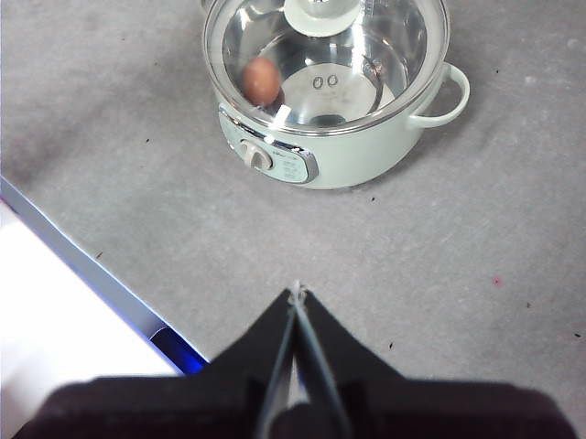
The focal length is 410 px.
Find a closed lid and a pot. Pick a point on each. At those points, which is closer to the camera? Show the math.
Closed lid: pixel (385, 46), depth ≈ 47.2 cm
Pot: pixel (347, 155), depth ≈ 39.8 cm
Depths: 39.8 < 47.2
Closer to the camera: pot
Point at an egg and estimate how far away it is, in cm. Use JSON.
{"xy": [263, 80], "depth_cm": 46.8}
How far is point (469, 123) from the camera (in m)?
0.510
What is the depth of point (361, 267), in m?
0.459
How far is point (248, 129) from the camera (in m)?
0.397
